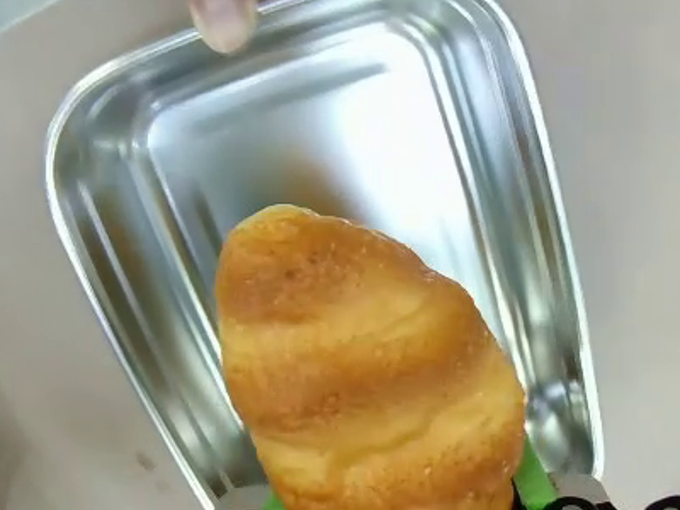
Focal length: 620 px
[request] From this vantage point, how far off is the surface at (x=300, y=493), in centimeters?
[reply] about 9.8 cm
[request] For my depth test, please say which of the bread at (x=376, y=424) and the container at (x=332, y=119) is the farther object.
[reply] the container
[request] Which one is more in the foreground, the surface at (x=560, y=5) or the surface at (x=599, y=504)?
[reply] the surface at (x=599, y=504)
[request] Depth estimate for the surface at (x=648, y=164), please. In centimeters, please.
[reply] about 21.2 cm
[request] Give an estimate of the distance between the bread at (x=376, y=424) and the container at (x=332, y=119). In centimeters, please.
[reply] about 12.5 cm
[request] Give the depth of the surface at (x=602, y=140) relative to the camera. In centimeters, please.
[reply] about 20.8 cm
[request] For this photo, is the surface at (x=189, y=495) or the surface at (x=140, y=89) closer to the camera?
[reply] the surface at (x=140, y=89)
